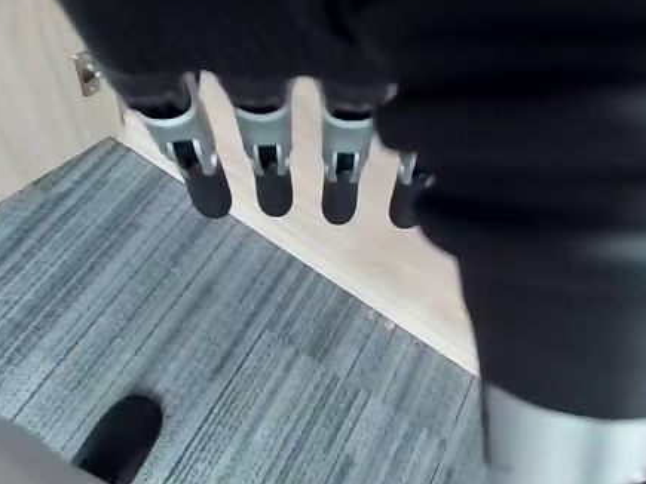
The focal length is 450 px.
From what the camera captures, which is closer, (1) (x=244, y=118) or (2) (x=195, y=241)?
(1) (x=244, y=118)

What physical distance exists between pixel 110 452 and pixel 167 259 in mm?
240

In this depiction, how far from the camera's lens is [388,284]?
0.625 metres

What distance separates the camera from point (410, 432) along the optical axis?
0.602m

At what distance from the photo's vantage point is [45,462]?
0.498 feet

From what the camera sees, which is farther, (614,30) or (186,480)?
(186,480)

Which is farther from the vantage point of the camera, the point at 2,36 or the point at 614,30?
the point at 2,36

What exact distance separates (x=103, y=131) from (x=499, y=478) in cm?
59.7

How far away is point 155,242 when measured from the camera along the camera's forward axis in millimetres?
596

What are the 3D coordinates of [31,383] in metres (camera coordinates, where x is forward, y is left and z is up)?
(0.495, 0.324, -0.158)

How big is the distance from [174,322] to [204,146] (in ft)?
1.543

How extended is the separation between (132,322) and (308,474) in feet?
0.951

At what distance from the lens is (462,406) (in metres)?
0.641

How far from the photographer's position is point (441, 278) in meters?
0.644

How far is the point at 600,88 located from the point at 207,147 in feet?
0.382

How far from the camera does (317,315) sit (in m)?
0.626

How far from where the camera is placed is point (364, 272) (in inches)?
24.55

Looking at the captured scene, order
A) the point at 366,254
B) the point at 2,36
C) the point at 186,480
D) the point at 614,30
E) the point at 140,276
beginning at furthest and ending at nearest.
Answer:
1. the point at 366,254
2. the point at 140,276
3. the point at 186,480
4. the point at 2,36
5. the point at 614,30

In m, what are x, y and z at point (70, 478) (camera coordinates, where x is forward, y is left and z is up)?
(0.160, 0.093, -0.087)

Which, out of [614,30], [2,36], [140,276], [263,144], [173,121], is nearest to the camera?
[614,30]

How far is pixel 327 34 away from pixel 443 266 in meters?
0.621

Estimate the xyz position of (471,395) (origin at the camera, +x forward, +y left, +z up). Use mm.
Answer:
(651, -225, -232)

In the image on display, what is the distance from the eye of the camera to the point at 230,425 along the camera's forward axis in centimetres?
53.9
